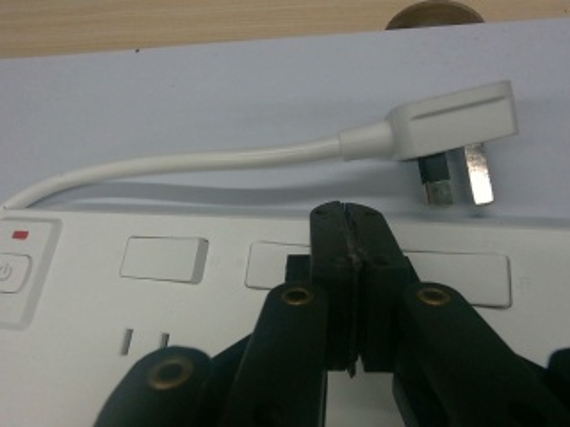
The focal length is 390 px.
the power strip at (200, 301) distance from lens: 0.119 m.
depth reading for the white plug at (453, 125): 0.107 m.
the spot at pixel (15, 104) depth: 0.214 m.
estimated depth of the spot at pixel (175, 36): 0.232 m.
the spot at pixel (490, 136) depth estimate: 0.106 m.
farther object (the spot at pixel (29, 100) | the spot at pixel (442, 145)): The spot at pixel (29, 100).
